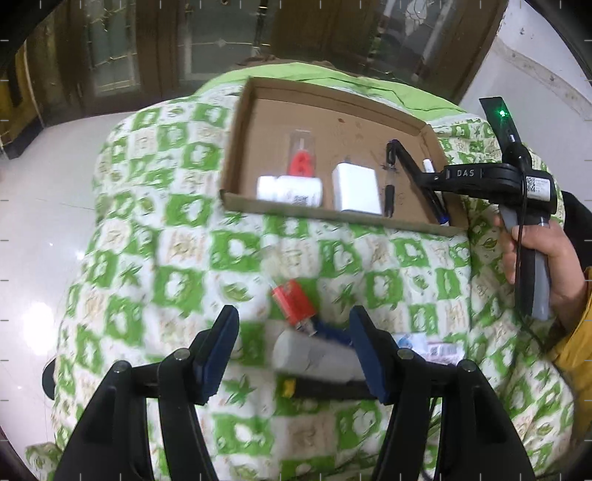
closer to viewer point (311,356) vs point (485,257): point (311,356)
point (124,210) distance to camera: 7.3 inches
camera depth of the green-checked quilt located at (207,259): 7.0 inches
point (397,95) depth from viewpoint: 13.5 inches
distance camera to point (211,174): 8.5 inches
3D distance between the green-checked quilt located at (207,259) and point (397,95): 17.7 inches
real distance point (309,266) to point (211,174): 5.4 inches
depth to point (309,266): 7.7 inches
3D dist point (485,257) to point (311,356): 10.3 inches
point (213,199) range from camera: 8.0 inches
